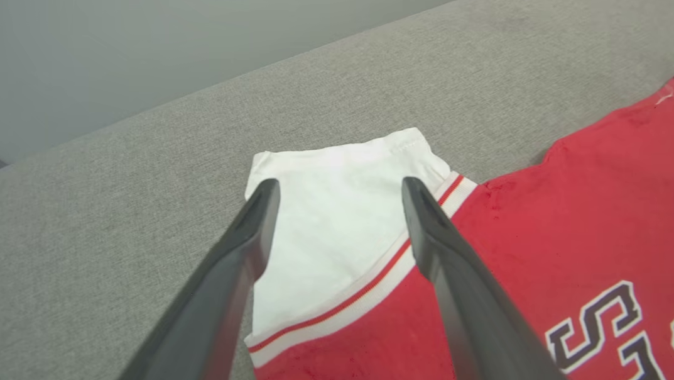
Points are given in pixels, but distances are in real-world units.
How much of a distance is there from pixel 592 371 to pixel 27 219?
334 mm

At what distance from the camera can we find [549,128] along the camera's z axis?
8.94 inches

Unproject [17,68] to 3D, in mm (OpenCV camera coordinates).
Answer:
(-320, -120, 276)

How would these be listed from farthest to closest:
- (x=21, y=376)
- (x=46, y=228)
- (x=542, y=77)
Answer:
(x=542, y=77) > (x=46, y=228) > (x=21, y=376)

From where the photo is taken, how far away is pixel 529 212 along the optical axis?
18.9 centimetres

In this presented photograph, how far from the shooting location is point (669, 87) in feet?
0.80

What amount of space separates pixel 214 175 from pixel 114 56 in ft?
0.80

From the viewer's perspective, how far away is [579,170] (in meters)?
0.20

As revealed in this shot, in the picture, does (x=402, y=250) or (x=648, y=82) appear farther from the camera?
(x=648, y=82)

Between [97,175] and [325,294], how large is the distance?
17.4 centimetres

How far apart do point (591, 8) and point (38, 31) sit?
0.55m

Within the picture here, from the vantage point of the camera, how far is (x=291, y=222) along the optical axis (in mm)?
182

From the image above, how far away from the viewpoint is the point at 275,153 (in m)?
0.21

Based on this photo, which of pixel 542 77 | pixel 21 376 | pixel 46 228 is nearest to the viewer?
pixel 21 376

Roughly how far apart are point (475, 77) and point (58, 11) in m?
0.38

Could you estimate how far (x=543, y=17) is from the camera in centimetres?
29.3

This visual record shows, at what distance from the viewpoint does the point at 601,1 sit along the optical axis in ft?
1.02

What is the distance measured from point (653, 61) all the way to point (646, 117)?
0.10 m

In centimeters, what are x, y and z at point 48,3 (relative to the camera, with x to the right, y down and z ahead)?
(-25.9, -16.6, 24.4)

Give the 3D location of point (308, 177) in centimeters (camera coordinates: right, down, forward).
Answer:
(-1.8, -0.8, 19.4)

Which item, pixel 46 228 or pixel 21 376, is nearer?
pixel 21 376

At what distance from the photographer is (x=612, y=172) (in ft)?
0.66
